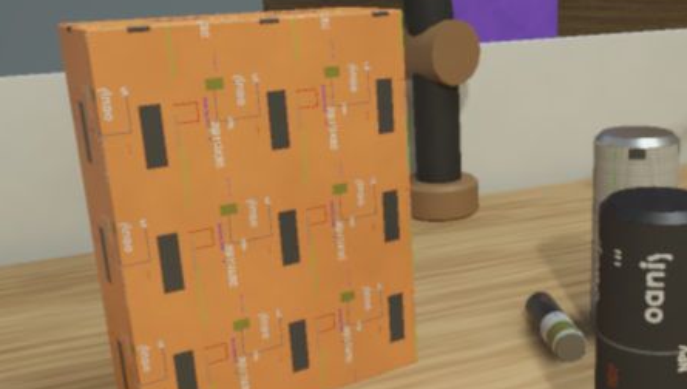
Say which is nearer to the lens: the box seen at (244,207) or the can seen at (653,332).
That's the can.

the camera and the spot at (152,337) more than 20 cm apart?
yes

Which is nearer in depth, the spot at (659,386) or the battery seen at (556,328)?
It looks like the spot at (659,386) is nearer.

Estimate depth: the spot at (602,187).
Close to 51.1 cm.

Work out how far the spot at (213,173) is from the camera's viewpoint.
Looks like 44.0 cm.

